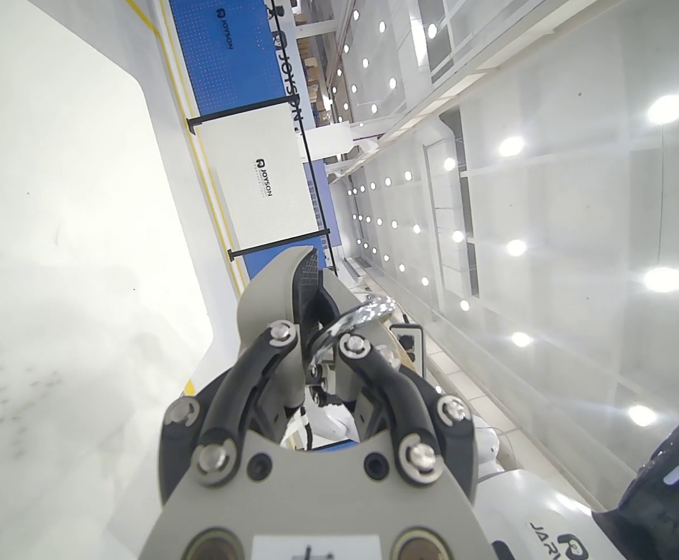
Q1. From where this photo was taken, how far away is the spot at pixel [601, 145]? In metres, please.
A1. ~5.98 m

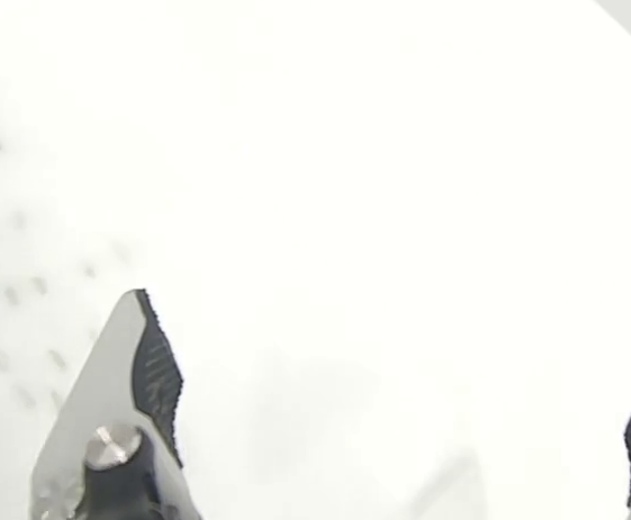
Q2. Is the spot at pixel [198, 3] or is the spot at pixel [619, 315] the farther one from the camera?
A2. The spot at pixel [198, 3]

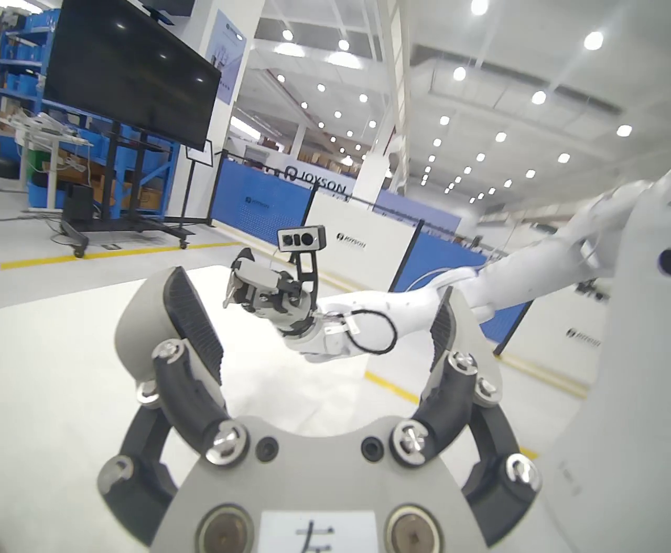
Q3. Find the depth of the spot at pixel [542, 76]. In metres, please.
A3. ~3.25 m

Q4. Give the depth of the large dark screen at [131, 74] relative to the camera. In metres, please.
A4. ~1.78 m

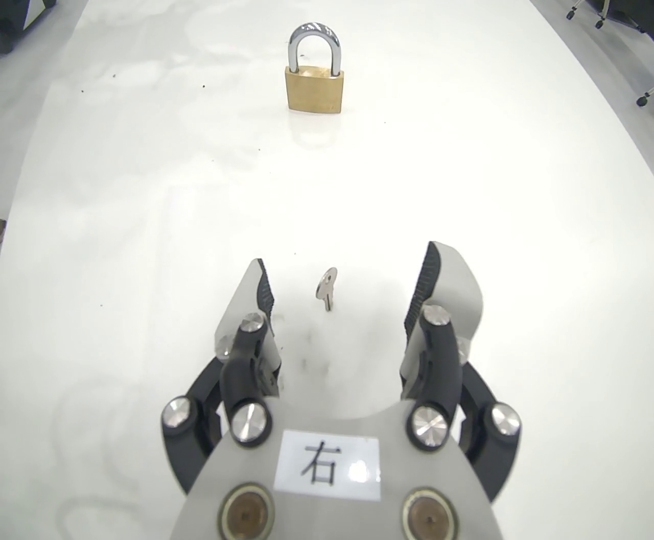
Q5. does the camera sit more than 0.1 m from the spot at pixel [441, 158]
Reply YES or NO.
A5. YES

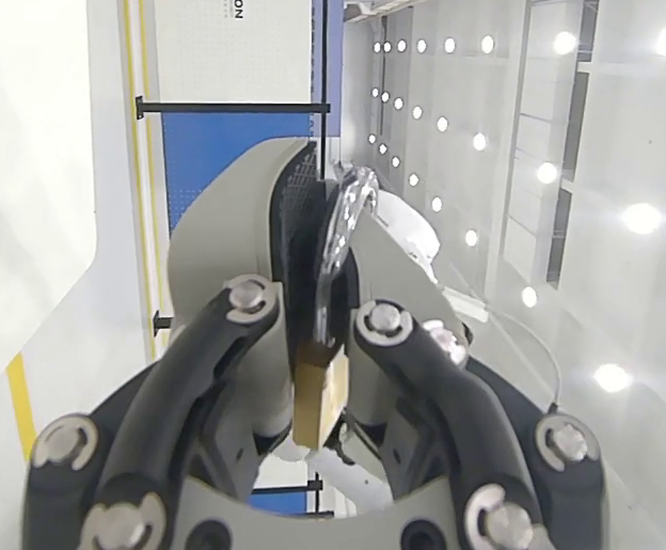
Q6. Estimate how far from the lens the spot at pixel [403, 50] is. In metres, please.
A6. ~12.16 m

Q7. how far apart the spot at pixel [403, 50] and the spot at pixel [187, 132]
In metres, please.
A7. ~10.42 m

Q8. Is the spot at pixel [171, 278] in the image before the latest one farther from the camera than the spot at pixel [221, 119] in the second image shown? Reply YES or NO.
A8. NO

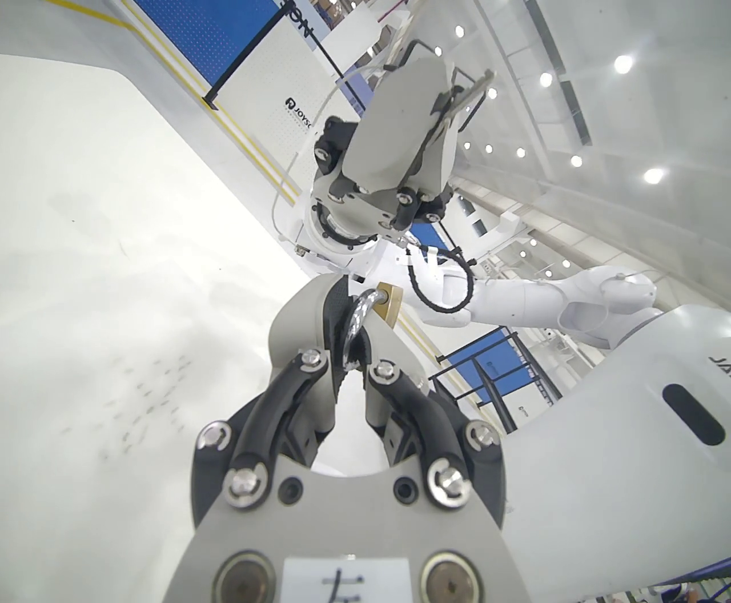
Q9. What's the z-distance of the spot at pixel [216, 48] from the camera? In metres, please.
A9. ~2.35 m

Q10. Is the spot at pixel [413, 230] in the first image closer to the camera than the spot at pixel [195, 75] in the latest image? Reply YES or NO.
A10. NO

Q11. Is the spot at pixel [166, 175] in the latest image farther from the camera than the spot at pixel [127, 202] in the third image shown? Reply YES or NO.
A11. NO

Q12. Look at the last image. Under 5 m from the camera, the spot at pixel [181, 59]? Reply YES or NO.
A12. YES

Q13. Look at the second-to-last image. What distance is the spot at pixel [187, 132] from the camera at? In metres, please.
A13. ~3.26 m

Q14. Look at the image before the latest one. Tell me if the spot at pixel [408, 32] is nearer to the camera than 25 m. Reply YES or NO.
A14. YES

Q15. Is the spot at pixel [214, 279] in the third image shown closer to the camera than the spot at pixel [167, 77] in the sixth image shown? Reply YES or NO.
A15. YES

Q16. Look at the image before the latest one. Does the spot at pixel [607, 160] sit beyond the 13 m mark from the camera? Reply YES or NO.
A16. NO

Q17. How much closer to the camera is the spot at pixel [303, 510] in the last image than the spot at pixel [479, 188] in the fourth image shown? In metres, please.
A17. 0.14 m

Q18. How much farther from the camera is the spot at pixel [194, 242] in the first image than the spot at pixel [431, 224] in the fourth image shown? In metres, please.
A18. 2.26 m

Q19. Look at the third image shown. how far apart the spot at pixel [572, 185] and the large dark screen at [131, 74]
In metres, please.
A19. ~7.93 m

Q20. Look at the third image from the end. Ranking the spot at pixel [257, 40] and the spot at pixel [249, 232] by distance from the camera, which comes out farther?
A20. The spot at pixel [257, 40]

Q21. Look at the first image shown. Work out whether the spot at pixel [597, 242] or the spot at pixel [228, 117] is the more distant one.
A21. The spot at pixel [597, 242]

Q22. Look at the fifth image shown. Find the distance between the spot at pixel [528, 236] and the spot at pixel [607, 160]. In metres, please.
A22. ~2.31 m

